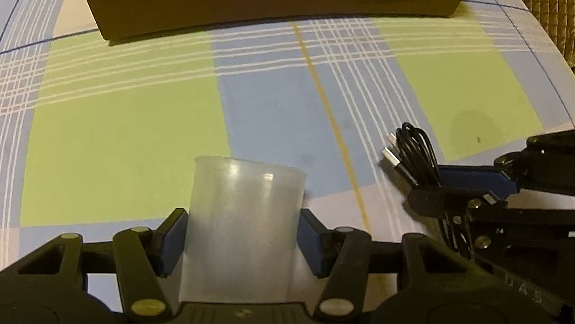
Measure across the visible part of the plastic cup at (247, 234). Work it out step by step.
Real size ≈ 4.8 cm
Edge pixels: (187, 227), (295, 241)
Apparent size = √((295 − 187)² + (241 − 227)²) = 109 px
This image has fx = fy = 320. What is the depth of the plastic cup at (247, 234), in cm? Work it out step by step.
Distance from the camera = focal length × real size ÷ apparent size = 320 × 4.8 ÷ 109 = 14.1 cm
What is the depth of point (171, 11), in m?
0.226
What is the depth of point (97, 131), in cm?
20.4
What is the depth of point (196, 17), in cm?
23.6
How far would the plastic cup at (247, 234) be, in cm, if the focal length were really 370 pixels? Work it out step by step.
Distance from the camera = focal length × real size ÷ apparent size = 370 × 4.8 ÷ 109 = 16.3 cm
